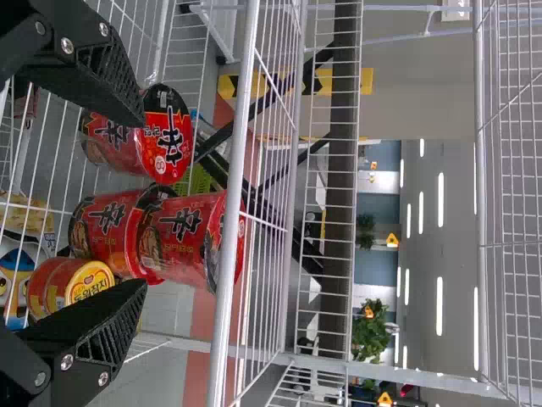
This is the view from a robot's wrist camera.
### how far between the surface at 439,384 and the surface at 479,86
(Unit: inches) Format: JSON
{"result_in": 17.1}

### For this image, determine the depth of the surface at 479,86. (Unit: inches) Format: JSON
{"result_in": 19.9}

### The surface at 449,381 is how far from the camera? (Unit: inches) Format: JSON
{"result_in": 17.2}

### the depth at the surface at 439,384? (Unit: inches) Format: JSON
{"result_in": 17.2}

### What distance separates the surface at 431,379 from the camera? (Unit: inches) Format: JSON
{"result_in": 17.3}

